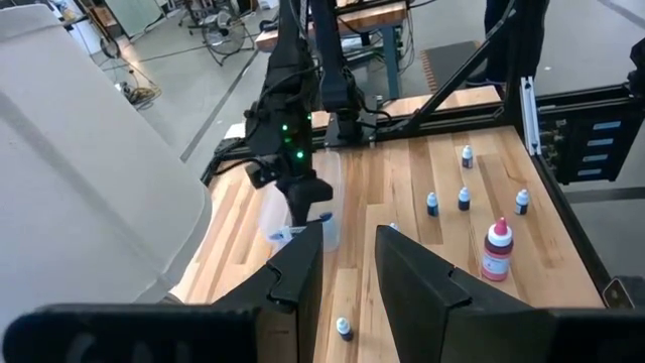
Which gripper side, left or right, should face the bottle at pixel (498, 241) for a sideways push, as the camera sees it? right
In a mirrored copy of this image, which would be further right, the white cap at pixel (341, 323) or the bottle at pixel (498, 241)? the white cap
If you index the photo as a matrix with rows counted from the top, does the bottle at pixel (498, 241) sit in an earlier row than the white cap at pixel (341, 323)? yes
